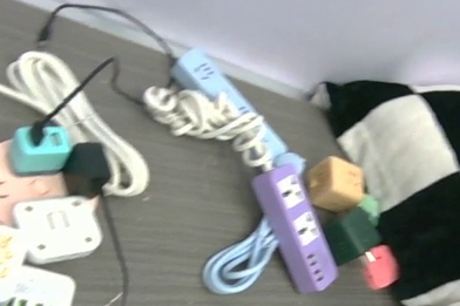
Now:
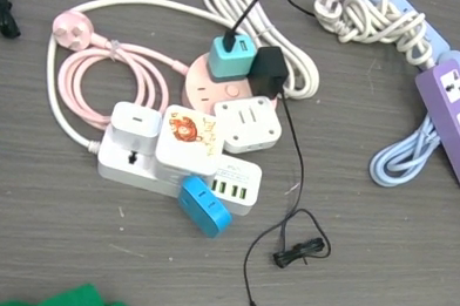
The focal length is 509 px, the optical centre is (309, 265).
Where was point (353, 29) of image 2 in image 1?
[187, 124]
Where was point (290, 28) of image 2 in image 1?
[115, 115]
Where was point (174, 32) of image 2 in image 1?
out of view
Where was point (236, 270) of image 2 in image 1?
out of view
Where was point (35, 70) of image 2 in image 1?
out of view
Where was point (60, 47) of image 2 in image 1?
out of view
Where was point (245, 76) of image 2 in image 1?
[58, 171]
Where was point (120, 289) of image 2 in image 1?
out of view
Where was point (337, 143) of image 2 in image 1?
[167, 246]
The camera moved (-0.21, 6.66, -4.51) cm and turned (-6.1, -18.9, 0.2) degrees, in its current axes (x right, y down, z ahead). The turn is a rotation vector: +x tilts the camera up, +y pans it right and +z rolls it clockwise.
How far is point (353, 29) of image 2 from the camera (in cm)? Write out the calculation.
Same point in image 1: (187, 124)
Lens distortion: small
With the camera's turn undone = (187, 124) rotated by (6.1, 18.9, -0.2) degrees = (356, 68)
Disparity in y = 68 - 29 = 39 px
Pixels from centre = 68 - 265 = -197 px
Depth = (focal length × move down - pixels from centre × move ahead) / disparity = (509 × 6.66 - (-197) × (-4.51)) / 39 = (3389.94 - 888.47) / 39 = 2501.47 / 39 = 64.1 cm
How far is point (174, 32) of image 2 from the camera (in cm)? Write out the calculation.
Same point in image 1: out of view, so can't triangulate
Depth ≈ 57.2 cm
